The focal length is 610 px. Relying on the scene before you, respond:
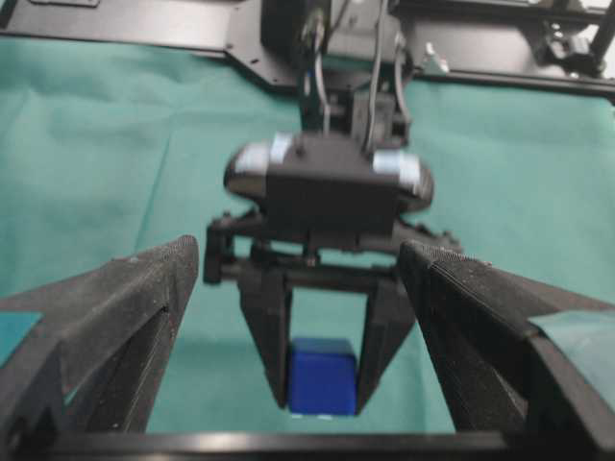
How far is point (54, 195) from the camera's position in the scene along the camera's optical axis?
0.54 metres

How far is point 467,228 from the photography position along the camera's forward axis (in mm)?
553

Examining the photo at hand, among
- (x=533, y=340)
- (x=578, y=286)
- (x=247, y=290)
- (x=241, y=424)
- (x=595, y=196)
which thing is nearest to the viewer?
(x=533, y=340)

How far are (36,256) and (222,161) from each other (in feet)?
0.61

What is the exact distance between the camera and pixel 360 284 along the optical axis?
26.9 centimetres

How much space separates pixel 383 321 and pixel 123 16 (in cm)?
60.7

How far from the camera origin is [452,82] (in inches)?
26.80

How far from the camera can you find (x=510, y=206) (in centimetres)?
57.2

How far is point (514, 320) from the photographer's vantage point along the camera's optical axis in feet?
0.31

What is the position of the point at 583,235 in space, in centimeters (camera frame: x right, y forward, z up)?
(26.1, 55.6, -0.8)

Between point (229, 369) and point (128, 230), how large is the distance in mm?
158

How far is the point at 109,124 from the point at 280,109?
17.3 cm

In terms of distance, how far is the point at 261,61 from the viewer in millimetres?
653

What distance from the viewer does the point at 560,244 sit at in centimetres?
54.8

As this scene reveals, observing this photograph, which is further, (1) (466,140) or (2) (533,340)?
(1) (466,140)

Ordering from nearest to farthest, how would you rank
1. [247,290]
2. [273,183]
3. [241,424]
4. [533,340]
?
1. [533,340]
2. [273,183]
3. [247,290]
4. [241,424]

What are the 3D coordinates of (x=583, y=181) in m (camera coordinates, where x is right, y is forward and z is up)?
(0.282, 0.601, 0.045)

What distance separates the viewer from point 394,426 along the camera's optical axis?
0.43 meters

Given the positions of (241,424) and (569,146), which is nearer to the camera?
(241,424)

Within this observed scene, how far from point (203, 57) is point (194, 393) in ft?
1.28

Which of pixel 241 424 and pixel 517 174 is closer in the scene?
pixel 241 424

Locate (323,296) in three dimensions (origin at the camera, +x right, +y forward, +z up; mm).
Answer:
(21, 494, -56)

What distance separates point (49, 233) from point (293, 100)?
0.915ft
